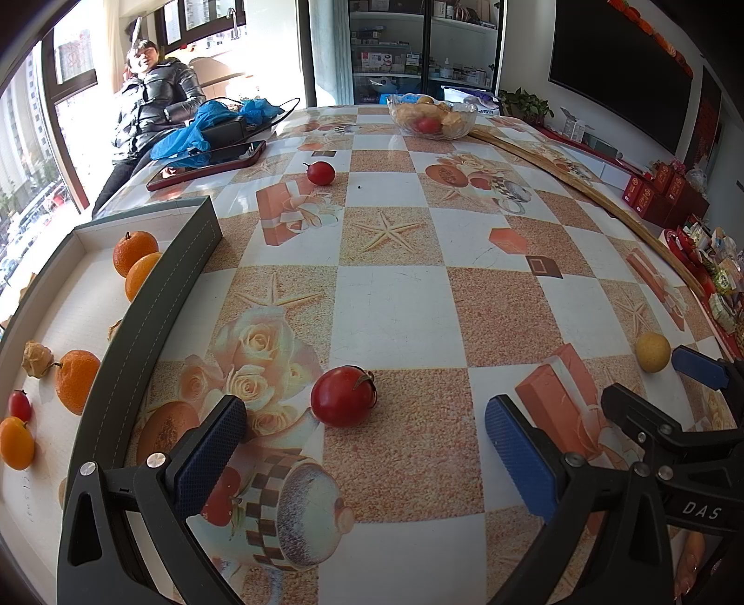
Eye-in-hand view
the dark red fruit at (321, 173) is the destination; in depth from the camera, the small red fruit at (344, 395) goes farther
the on-screen vertical direction for getting the small red fruit at (344, 395) to the phone is up
For horizontal centring in the image, the phone has to move to the right.
the small red fruit at (344, 395) is the destination; in depth from the camera, the phone goes closer
